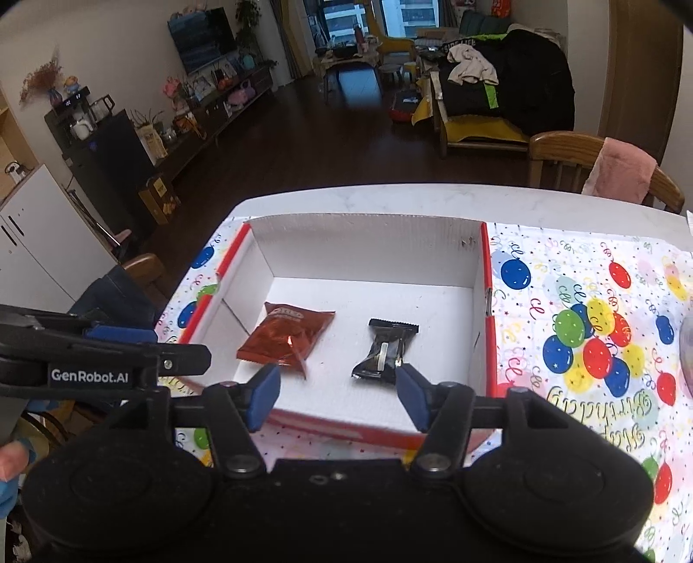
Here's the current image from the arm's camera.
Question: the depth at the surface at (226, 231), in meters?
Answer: 0.558 meters.

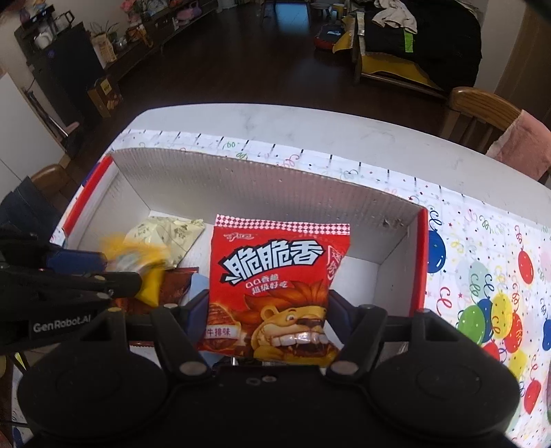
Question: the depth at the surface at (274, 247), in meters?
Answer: 0.146 meters.

